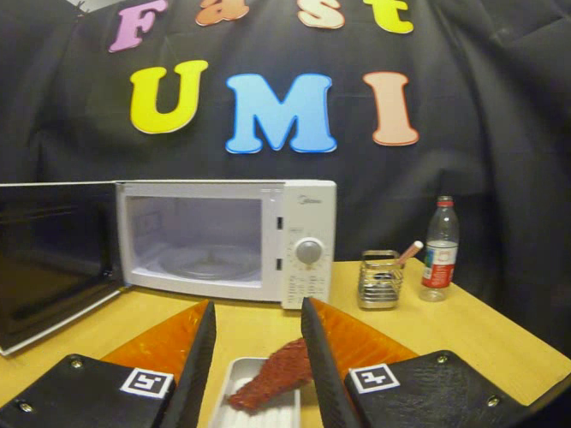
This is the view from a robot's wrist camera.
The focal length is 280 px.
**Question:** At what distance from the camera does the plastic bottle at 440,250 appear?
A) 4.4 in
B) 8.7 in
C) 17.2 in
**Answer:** C

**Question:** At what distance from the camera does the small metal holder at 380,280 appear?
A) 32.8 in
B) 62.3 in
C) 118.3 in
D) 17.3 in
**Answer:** D

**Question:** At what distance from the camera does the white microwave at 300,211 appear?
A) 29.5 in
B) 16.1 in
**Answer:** B

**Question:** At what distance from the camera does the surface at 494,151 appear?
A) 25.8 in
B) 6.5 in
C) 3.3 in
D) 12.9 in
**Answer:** A

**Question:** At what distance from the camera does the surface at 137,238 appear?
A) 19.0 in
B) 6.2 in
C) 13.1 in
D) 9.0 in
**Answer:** A

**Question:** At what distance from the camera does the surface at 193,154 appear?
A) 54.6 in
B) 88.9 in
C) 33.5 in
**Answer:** C

